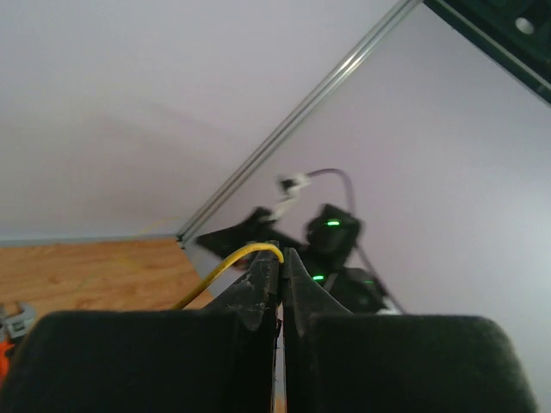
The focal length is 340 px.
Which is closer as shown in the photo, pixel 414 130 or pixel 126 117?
pixel 126 117

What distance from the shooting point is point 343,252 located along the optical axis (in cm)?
48.4

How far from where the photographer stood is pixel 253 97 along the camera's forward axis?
78.3cm

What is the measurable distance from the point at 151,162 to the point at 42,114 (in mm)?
250

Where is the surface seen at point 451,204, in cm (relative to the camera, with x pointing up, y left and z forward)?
(1.3, -40.9, 80.1)

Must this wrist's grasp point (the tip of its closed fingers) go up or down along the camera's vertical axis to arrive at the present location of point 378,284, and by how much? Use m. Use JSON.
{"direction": "down", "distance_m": 0.094}

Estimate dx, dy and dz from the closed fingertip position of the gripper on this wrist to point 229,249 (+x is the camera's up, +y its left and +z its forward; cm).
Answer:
(-4.1, 7.7, 36.1)

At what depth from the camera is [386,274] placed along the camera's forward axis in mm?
851

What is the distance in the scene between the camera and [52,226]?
0.680m

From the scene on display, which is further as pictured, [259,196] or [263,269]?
[259,196]

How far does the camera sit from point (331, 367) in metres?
0.031

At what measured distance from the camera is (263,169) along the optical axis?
3.282 feet

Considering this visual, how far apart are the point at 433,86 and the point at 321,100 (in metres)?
0.287

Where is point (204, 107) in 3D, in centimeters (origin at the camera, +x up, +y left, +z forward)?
(21.3, 16.0, 70.2)

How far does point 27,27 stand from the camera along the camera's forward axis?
1.306 ft

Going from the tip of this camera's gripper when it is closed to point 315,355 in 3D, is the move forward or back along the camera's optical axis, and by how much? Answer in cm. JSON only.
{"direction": "back", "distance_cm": 11.6}

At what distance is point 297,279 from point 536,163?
0.861 m

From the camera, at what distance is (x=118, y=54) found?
19.41 inches

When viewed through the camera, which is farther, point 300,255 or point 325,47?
point 325,47

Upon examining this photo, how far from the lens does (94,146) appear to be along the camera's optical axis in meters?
0.594

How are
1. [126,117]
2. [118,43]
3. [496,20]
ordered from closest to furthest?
[118,43], [126,117], [496,20]

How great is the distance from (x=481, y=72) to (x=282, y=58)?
18.72 inches

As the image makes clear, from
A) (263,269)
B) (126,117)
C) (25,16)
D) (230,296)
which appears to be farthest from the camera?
(126,117)

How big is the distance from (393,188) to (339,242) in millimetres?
439

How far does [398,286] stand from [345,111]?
478 mm

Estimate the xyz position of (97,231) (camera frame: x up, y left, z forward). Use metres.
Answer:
(-0.053, 0.434, 0.792)

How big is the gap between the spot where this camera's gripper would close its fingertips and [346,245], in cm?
34.7
